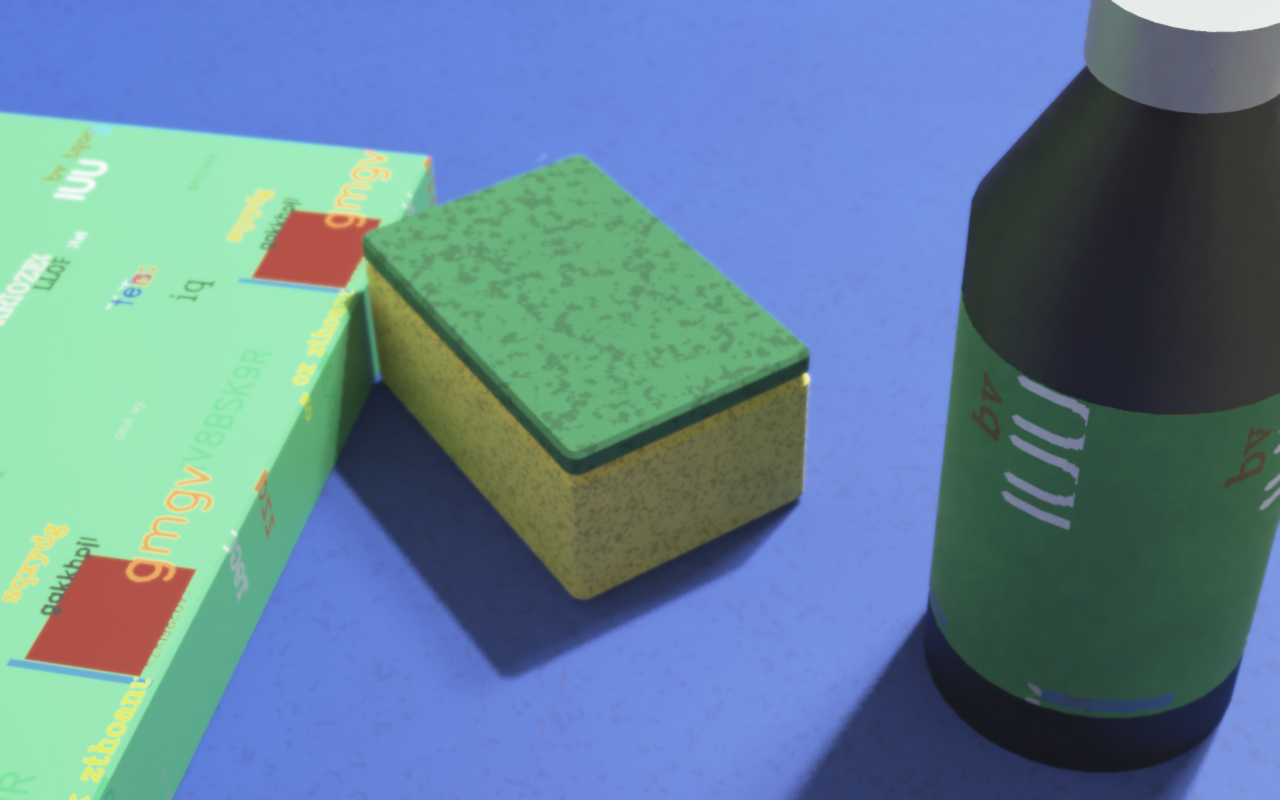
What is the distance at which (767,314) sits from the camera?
1.269 ft

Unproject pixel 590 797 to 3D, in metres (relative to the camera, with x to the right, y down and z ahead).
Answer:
(-0.009, 0.070, 0.347)

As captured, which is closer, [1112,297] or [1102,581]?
[1112,297]

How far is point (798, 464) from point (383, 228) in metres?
0.10

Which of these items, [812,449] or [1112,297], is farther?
[812,449]

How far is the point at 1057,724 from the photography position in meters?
0.34

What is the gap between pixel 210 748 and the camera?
357mm

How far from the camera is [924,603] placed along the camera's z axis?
38.1 centimetres

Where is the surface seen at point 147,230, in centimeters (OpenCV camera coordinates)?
(-11.0, -3.8, 43.6)

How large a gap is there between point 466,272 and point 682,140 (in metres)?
0.12

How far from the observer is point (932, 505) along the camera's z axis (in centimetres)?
40.2

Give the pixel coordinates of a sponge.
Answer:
(588, 371)

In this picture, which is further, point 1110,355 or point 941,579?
point 941,579

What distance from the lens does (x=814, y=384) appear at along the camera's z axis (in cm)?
43.2

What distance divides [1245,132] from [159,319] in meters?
0.23

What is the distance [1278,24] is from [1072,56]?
271mm

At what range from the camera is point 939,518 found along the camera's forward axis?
1.139 ft

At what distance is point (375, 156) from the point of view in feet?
1.50
